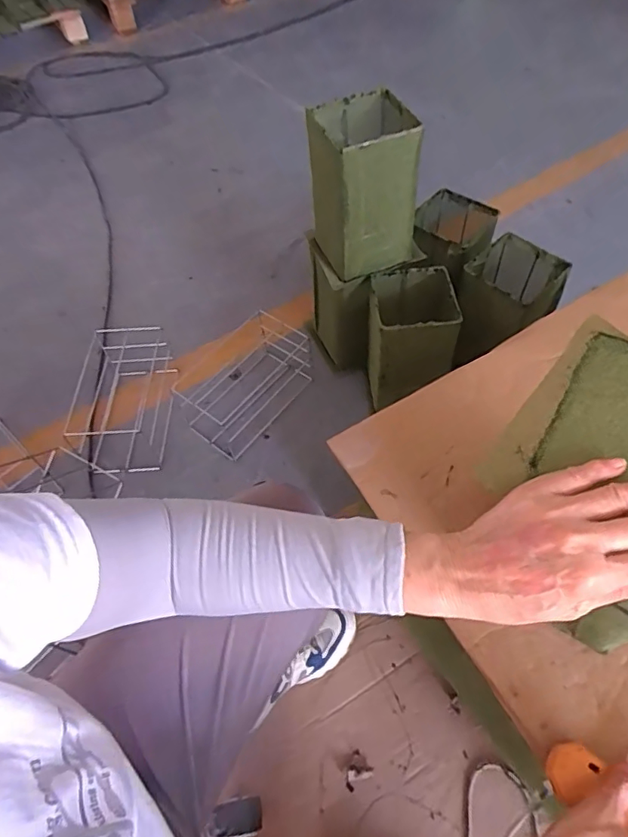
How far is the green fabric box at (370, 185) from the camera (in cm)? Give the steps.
Edge pixels: (362, 92), (375, 273)
Real span ≈ 31.3 cm
Span in the image = √((375 - 362)² + (273 - 92)²) = 181 px
Focal length ≈ 530 px
Depth = focal length × real span / span in the image = 530 × 31.3 / 181 = 91.7 cm
